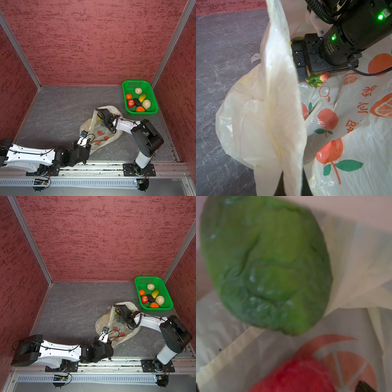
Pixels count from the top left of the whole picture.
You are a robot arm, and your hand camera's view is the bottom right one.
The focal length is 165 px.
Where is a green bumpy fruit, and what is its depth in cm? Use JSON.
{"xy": [266, 264], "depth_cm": 6.3}
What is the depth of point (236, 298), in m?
0.07
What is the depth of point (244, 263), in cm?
6.4
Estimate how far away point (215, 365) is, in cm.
11.5
